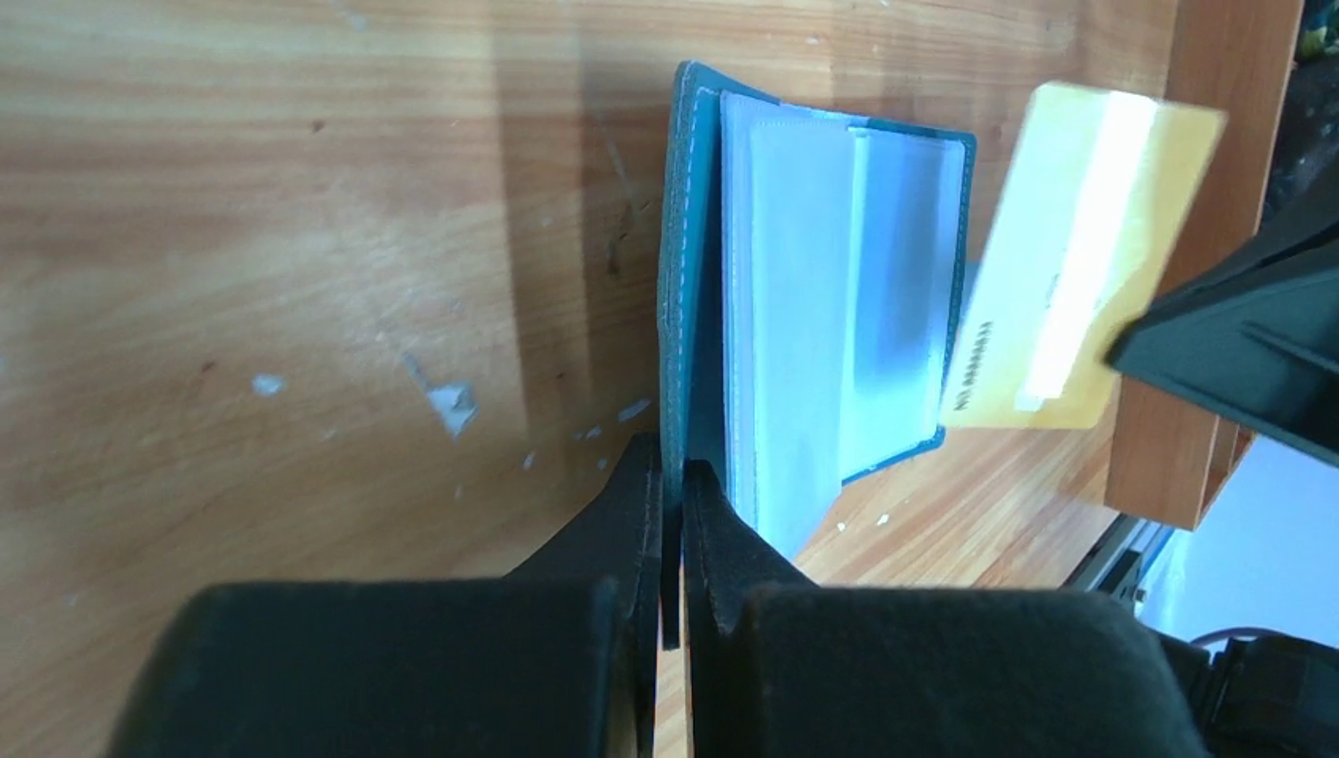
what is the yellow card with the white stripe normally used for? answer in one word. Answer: paying
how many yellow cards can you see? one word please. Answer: one
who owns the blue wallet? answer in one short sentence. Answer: i can't tell who owns it from the photo.
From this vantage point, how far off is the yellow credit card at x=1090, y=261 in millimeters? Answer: 172 millimetres
